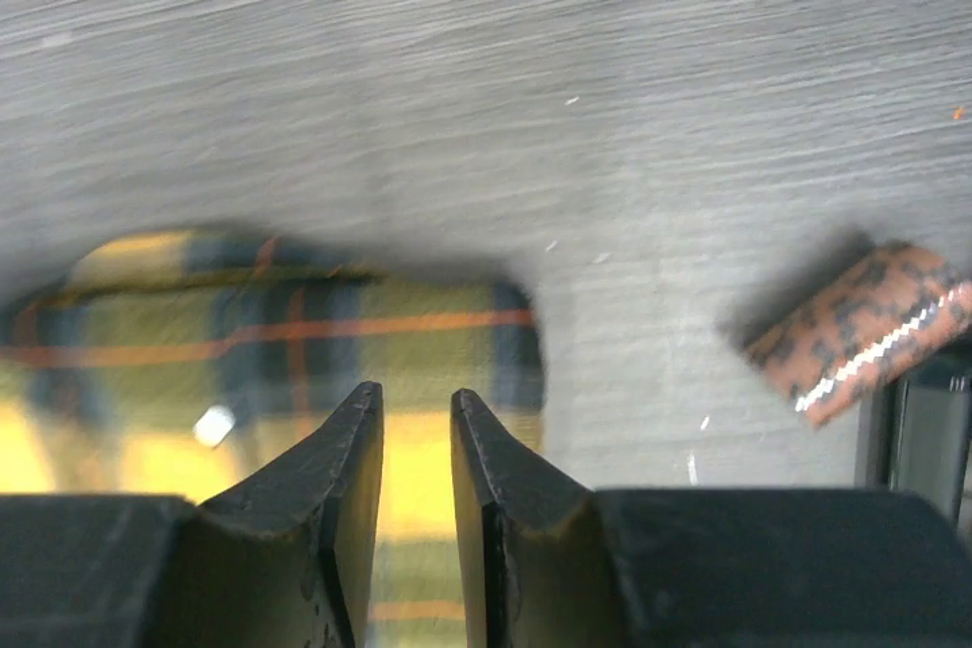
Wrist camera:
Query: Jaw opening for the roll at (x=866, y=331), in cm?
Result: 4 cm
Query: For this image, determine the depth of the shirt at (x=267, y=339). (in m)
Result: 0.23 m
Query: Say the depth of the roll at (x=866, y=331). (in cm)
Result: 21 cm
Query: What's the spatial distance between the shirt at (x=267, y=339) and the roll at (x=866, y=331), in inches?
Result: 9 in
